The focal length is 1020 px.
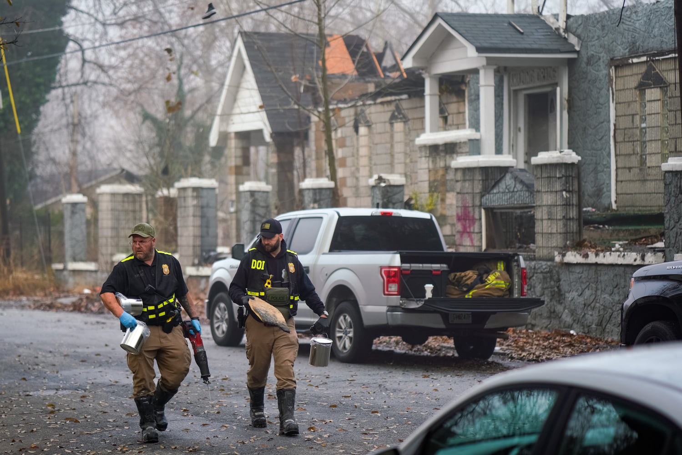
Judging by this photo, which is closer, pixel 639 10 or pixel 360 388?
pixel 360 388

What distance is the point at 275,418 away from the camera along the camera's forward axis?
9266 millimetres

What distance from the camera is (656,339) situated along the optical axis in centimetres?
892

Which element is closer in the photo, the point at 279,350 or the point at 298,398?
the point at 279,350

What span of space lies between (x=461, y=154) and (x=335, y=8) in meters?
29.0

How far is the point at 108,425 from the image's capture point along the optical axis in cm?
896

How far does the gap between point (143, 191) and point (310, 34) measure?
7.40 m

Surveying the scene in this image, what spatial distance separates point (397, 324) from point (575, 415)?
8.92m

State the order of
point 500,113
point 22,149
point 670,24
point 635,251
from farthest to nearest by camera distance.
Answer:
point 22,149 > point 500,113 > point 670,24 > point 635,251

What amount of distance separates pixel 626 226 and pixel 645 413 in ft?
51.2

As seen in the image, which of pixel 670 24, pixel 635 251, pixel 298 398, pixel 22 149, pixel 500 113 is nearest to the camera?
pixel 298 398

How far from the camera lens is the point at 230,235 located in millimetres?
36906

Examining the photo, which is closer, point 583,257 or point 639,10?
point 583,257

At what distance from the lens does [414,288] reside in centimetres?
1217

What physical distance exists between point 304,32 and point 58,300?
1182 centimetres

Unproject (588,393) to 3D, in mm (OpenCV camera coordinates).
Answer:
(718, 482, 2967)

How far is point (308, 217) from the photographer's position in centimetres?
1396

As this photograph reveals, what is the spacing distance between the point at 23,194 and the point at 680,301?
35028 millimetres

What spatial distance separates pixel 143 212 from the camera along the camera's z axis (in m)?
36.8

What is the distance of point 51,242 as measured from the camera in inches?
1417

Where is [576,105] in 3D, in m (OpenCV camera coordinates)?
(4.69, -2.44, 20.34)

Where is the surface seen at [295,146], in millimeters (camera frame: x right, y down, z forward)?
(-1433, -2584, 32469)

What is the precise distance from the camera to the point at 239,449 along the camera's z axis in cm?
784
